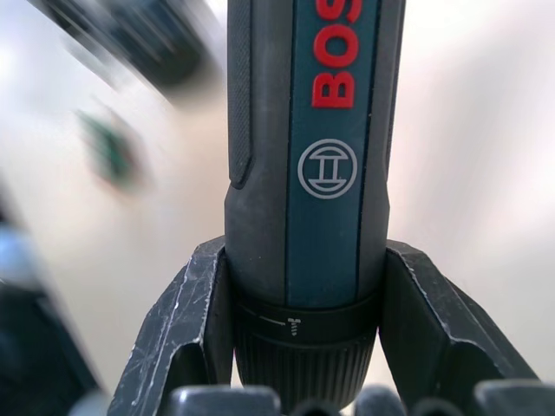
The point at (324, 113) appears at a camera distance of 2.4 inches.
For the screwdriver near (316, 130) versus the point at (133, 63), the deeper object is the point at (133, 63).
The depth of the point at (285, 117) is 2.5 inches.
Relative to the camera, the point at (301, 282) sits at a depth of 2.8 inches.
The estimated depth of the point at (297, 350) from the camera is 2.9 inches.
